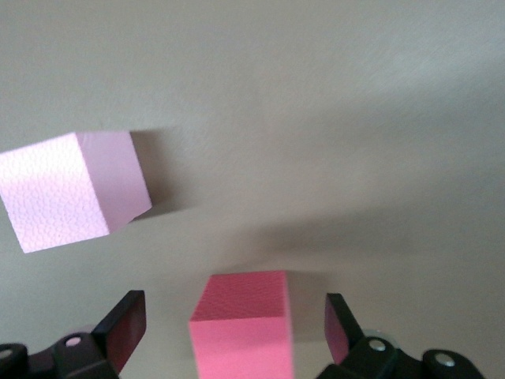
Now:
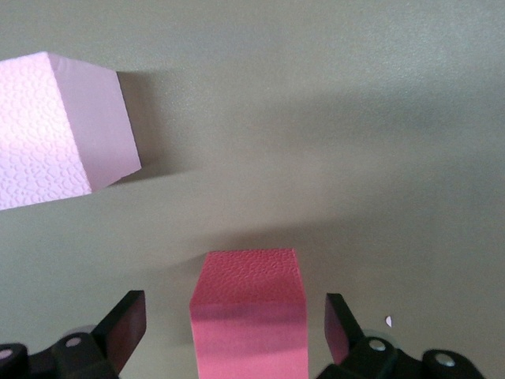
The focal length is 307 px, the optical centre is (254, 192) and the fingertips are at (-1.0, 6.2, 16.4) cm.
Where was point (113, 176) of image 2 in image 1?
[127, 217]
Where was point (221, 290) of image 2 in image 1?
[216, 309]
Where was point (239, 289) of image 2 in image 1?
[231, 307]
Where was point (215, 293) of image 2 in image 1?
[211, 311]
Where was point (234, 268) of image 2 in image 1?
[230, 289]
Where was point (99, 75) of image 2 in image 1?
[115, 138]
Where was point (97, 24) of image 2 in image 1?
[113, 95]
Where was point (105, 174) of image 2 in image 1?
[120, 217]
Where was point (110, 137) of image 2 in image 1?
[125, 186]
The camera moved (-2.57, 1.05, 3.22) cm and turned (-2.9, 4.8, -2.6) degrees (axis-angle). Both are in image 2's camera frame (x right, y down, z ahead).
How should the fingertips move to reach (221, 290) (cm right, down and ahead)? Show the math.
In image 1: (216, 309)
Lens distortion: small
Without the rotation = (216, 309) rotated by (2.9, -4.8, 2.6) degrees = (186, 291)
Shift in x = 186 - 221 = -35 px
Pixels from centre = 186 - 254 = -68 px
Depth = (focal length × move right - pixels from centre × move ahead) / shift = (307 × (-2.57) - (-68) × 3.22) / (-35) = (-788.99 - (-218.96)) / (-35) = -570.03 / (-35) = 16.3 cm
Right of the camera = (x - centre x) × depth / focal length = (221 - 254) × 16.3 / 307 = -1.8 cm
Down from the camera = (y - centre y) × depth / focal length = (290 - 192) × 16.3 / 307 = 5.2 cm
From the fingertips = (right, down, depth) - fingertips = (-1.8, 5.2, 16.3) - (-1.0, 6.2, 16.4) = (-0.8, -1.0, -0.1) cm
Would the fingertips close on that exact spot? maybe
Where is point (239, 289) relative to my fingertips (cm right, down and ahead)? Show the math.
In image 1: (231, 307)
Lens distortion: small
Without the rotation = (231, 307) rotated by (2.9, -4.8, 2.6) degrees = (201, 289)
Shift in x = 201 - 239 = -38 px
Pixels from centre = 201 - 254 = -53 px
Depth = (focal length × move right - pixels from centre × move ahead) / shift = (307 × (-2.57) - (-53) × 3.22) / (-38) = (-788.99 - (-170.66)) / (-38) = -618.33 / (-38) = 16.3 cm
Right of the camera = (x - centre x) × depth / focal length = (239 - 254) × 16.3 / 307 = -0.8 cm
Down from the camera = (y - centre y) × depth / focal length = (289 - 192) × 16.3 / 307 = 5.2 cm
From the fingertips = (right, down, depth) - fingertips = (-0.8, 5.2, 16.3) - (-1.0, 6.2, 16.4) = (0.2, -1.0, -0.1) cm
Would the fingertips close on that exact spot? maybe
